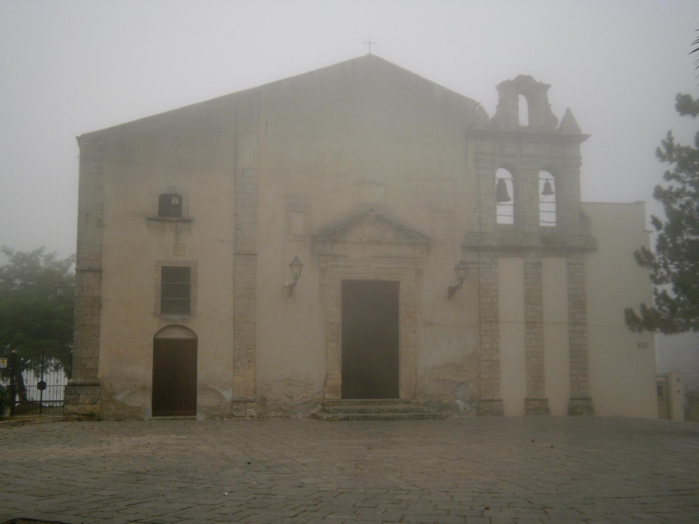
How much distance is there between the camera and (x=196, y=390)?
15914mm

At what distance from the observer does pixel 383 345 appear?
55.7 ft

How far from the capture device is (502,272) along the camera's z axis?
57.3 feet

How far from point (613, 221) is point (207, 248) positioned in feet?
34.9

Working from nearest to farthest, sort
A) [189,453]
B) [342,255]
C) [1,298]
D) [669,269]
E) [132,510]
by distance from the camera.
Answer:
[132,510] < [189,453] < [669,269] < [342,255] < [1,298]

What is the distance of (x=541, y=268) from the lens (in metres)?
17.6

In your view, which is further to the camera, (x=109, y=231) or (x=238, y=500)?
(x=109, y=231)

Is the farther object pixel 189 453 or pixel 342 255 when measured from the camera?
pixel 342 255

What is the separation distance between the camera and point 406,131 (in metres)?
17.7

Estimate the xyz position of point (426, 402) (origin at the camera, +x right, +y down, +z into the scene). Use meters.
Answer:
(1.89, 3.46, 16.73)

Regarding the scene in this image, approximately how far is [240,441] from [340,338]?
5.66 metres

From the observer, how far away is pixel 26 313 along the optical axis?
1093 inches

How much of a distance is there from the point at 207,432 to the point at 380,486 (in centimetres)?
636

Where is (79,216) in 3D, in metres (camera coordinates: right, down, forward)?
(-6.33, -1.08, 15.93)

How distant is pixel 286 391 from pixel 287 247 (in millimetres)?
3483

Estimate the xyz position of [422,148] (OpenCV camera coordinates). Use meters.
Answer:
(1.90, -2.94, 17.72)

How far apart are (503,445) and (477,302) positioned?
6666 millimetres

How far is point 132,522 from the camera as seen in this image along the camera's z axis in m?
5.82

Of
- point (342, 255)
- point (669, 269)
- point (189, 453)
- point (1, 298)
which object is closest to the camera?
point (189, 453)

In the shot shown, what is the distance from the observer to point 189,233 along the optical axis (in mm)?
16359

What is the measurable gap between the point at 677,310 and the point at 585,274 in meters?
4.06

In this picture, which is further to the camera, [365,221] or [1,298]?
[1,298]

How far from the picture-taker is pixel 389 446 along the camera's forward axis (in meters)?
10.8
